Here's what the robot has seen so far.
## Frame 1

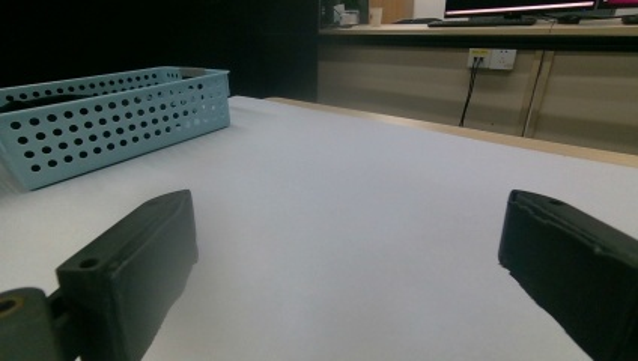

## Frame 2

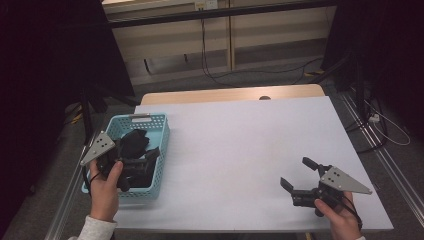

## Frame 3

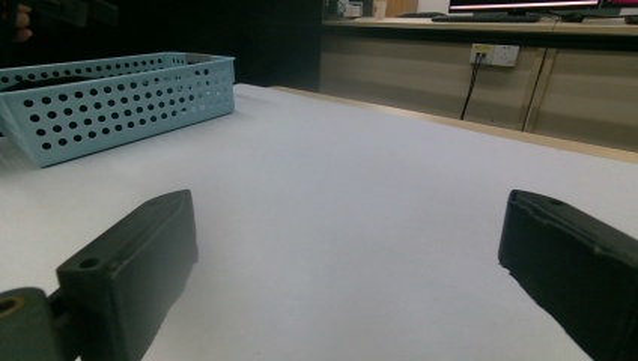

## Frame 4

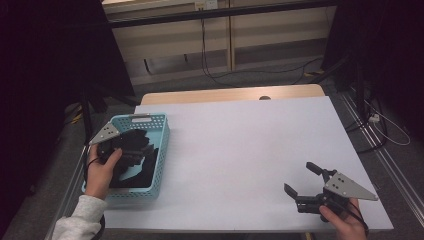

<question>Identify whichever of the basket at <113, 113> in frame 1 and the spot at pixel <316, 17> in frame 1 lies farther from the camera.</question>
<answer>spot at pixel <316, 17> in frame 1</answer>
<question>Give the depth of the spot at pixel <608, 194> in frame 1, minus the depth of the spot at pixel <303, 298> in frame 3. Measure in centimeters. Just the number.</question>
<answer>9.1</answer>
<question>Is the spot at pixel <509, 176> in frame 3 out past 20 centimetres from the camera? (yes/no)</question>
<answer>yes</answer>
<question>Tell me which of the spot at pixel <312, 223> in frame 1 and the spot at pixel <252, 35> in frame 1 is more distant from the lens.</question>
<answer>spot at pixel <252, 35> in frame 1</answer>
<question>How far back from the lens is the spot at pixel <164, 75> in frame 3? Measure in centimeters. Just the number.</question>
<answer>42.2</answer>
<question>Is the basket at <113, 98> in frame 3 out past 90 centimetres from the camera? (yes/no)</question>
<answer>no</answer>
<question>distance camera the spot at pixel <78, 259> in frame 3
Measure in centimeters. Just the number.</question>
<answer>5.9</answer>
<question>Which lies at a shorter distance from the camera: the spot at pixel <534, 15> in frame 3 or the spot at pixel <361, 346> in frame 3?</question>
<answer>spot at pixel <361, 346> in frame 3</answer>
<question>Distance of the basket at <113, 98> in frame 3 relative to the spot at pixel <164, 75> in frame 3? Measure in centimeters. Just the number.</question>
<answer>6.9</answer>
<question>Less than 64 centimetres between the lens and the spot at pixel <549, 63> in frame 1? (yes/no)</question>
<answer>no</answer>
